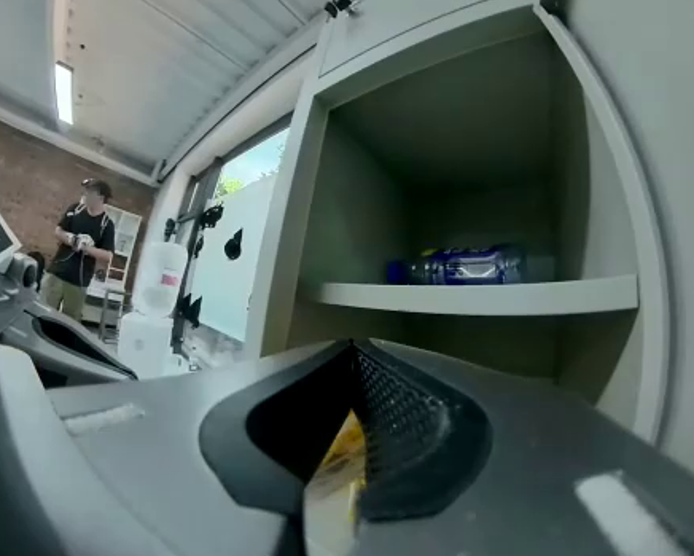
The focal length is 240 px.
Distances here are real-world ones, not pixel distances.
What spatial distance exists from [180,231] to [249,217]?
186.2 centimetres

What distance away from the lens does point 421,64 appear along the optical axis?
16.3cm

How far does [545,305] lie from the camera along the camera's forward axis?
0.429 feet

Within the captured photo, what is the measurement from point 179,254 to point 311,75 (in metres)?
1.481

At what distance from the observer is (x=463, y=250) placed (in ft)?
1.004

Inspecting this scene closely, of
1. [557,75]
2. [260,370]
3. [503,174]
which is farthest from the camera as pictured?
[503,174]

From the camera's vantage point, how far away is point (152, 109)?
1911 mm

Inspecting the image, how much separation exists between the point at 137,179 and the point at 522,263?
16.145 feet

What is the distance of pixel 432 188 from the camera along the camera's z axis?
472 mm

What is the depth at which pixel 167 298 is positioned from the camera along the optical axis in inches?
51.10

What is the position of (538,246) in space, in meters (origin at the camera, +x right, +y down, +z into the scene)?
(0.369, -0.045, 0.386)

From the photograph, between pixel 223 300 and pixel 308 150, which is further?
pixel 223 300

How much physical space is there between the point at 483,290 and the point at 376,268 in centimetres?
22.9

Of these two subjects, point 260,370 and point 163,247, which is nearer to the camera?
point 260,370

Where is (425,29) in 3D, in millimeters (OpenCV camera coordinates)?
(73, -224, 140)

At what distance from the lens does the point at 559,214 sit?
0.974 feet

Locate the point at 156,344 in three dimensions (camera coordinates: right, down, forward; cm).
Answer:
(-109.3, 43.6, 122.7)

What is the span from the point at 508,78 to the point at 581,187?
139mm

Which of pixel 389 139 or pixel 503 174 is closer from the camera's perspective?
pixel 389 139

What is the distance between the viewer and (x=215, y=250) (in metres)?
2.056

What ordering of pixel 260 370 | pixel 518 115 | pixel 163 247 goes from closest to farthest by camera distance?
pixel 260 370
pixel 518 115
pixel 163 247

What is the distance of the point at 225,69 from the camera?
148.4 centimetres

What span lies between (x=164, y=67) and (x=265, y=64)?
1.134 m
